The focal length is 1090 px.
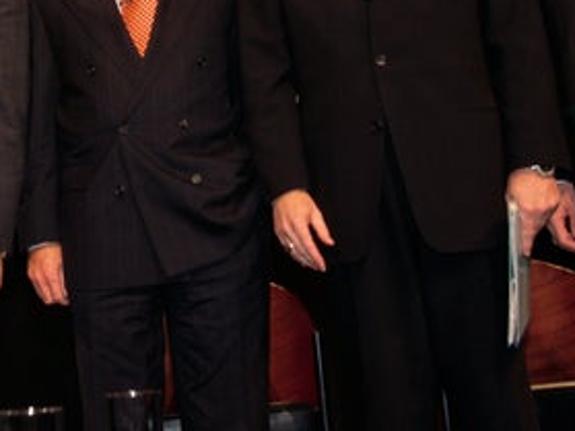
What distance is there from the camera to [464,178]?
6.58 ft

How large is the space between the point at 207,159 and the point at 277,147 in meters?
0.18

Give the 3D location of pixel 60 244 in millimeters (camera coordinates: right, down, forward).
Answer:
(-464, 60, 2208)

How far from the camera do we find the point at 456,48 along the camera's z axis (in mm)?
2066

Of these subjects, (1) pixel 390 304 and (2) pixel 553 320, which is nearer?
(1) pixel 390 304

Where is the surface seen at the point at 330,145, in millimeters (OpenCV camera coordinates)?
(80, -133, 2072)

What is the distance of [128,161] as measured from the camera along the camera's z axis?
2167 millimetres

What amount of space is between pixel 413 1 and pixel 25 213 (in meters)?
0.89

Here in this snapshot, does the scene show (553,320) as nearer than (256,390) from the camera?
No

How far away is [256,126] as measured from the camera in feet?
6.90

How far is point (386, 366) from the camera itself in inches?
78.9

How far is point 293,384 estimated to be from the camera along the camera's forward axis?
9.87ft

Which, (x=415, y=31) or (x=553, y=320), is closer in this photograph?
(x=415, y=31)

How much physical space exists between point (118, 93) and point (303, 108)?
0.38 meters

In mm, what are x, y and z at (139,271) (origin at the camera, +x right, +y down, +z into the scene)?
(-291, 109, 2131)

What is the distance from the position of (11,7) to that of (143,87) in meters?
0.33

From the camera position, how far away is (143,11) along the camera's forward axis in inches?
90.2

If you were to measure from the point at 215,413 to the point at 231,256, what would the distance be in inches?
11.9

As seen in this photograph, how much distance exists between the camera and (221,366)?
2128 mm

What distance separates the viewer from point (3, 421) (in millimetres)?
1449

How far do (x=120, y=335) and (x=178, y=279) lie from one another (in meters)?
0.16
